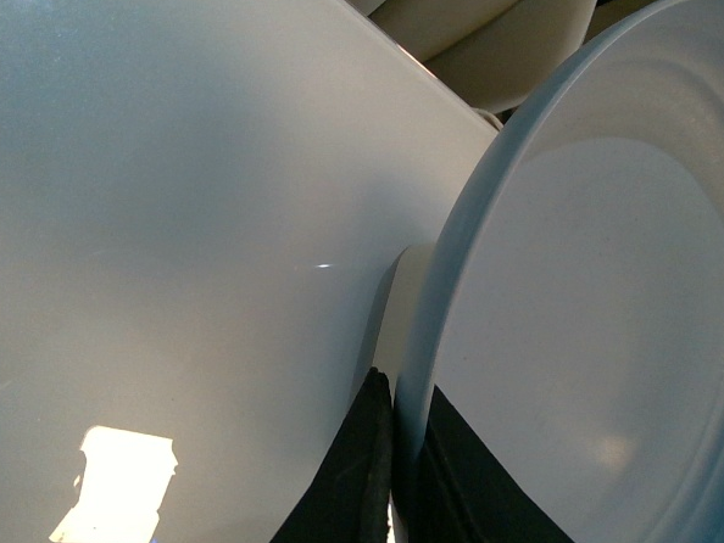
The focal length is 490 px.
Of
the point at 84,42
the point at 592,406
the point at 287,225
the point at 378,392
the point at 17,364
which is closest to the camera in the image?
the point at 378,392

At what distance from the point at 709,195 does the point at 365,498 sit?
0.558 feet

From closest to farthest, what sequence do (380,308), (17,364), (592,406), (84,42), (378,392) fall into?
(378,392), (592,406), (17,364), (84,42), (380,308)

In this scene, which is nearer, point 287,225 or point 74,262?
point 74,262

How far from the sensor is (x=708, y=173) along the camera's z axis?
0.166 metres

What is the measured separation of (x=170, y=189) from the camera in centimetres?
37.0

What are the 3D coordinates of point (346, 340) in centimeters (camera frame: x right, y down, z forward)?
(-1.4, 6.5, 45.7)

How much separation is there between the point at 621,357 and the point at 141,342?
30.8cm

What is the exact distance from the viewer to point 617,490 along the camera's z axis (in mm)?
170

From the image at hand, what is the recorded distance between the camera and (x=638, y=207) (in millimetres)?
154

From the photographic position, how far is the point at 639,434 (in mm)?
174

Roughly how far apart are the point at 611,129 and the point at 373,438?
0.375 feet

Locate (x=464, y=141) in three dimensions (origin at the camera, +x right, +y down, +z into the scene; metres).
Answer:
(0.124, -0.157, 0.594)

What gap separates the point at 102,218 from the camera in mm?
339

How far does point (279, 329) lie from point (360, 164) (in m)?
0.185

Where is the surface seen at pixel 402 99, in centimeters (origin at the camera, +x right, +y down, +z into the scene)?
(4.4, -18.8, 53.4)

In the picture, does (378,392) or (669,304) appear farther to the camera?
(669,304)

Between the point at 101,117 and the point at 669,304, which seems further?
the point at 101,117

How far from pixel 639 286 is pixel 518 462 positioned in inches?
2.83

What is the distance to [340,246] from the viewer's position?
0.464 m

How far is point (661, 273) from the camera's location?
0.548 ft

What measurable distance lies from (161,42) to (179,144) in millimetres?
81

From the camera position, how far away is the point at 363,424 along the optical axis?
0.078 metres
